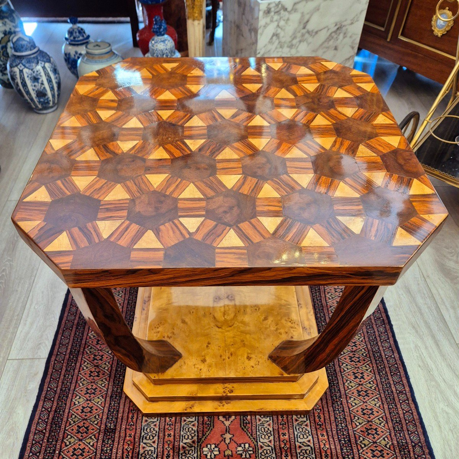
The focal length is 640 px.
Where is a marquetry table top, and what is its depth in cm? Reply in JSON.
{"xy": [227, 173], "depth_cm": 138.6}
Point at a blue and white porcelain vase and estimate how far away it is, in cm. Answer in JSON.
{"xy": [33, 75], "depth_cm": 219.1}
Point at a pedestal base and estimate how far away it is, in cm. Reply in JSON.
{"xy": [224, 349], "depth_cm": 157.3}
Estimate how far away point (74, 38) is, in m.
2.36
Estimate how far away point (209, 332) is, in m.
1.60
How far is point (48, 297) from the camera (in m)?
1.72
